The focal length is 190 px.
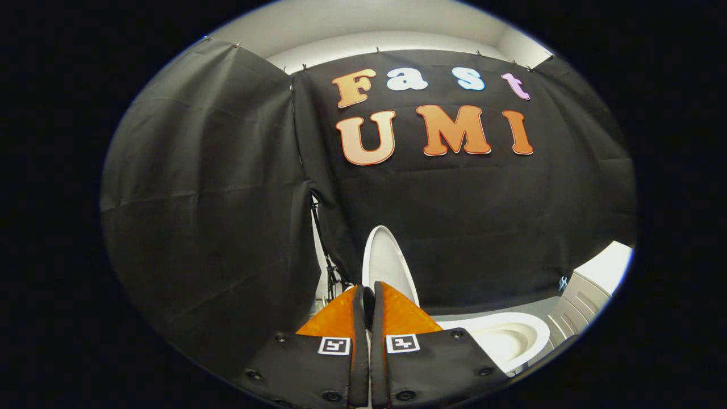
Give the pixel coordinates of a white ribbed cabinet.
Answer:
(579, 307)

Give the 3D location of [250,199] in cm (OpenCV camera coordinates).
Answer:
(-57.3, -6.9, 76.6)

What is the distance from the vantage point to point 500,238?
3.068ft

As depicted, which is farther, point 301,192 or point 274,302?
point 301,192

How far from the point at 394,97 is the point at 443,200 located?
2.491ft

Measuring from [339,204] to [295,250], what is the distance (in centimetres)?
46.0

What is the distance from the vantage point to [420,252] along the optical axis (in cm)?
111.3

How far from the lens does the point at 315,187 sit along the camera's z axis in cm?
116.9

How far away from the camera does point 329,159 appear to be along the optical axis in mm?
1143

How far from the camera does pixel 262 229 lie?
835 mm

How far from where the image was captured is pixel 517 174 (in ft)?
2.709

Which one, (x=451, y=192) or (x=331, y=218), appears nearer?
(x=451, y=192)

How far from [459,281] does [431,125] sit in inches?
44.99

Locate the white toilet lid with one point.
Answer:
(388, 264)

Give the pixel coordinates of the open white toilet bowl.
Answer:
(507, 339)

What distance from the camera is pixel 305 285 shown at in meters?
1.136

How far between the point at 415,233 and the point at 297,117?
3.748 feet

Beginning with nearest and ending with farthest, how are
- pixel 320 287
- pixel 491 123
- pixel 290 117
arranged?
pixel 491 123 → pixel 290 117 → pixel 320 287

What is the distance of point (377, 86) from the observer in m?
0.911

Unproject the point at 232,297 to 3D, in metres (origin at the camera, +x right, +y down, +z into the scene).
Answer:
(-0.628, 0.447, 0.586)
